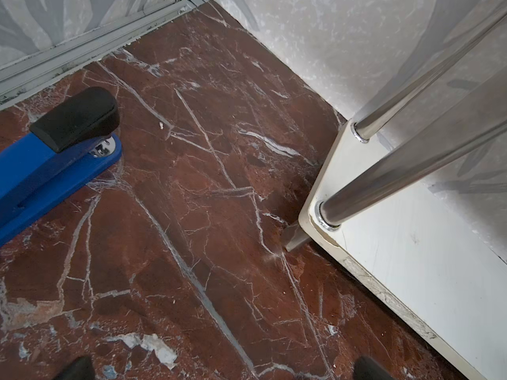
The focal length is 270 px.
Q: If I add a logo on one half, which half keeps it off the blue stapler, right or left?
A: right
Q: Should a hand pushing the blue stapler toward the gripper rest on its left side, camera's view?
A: yes
